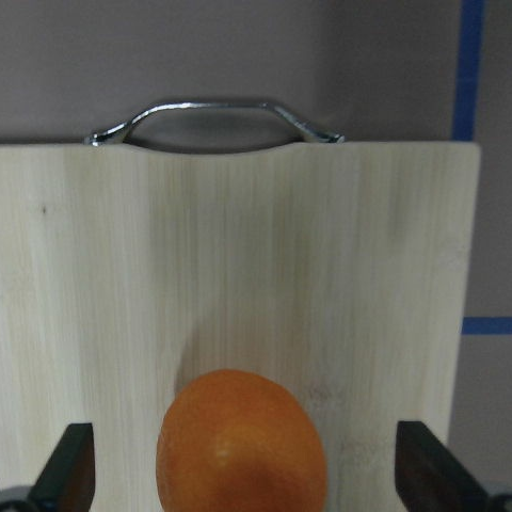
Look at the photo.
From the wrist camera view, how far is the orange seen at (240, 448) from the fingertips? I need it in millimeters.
34

